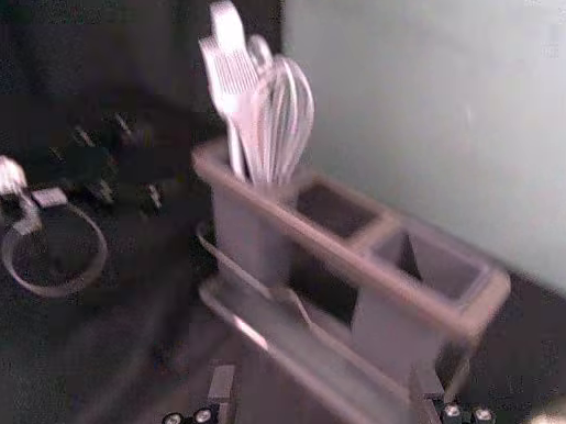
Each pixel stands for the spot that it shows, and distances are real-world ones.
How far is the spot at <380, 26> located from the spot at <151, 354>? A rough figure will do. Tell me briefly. Straight line: 679 mm.
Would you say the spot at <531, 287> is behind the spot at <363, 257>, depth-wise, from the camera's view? yes
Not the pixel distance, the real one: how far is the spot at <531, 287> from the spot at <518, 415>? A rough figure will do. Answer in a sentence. My estimate is 169 mm.
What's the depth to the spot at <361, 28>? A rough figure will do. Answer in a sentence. The depth is 808 mm.
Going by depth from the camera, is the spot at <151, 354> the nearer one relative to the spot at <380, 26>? yes
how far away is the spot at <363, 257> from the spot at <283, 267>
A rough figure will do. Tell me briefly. Best guess: 137 mm.
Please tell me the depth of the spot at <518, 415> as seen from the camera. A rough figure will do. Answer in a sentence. That's 352 mm.
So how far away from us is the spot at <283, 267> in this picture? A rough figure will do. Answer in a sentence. I'd estimate 383 mm.
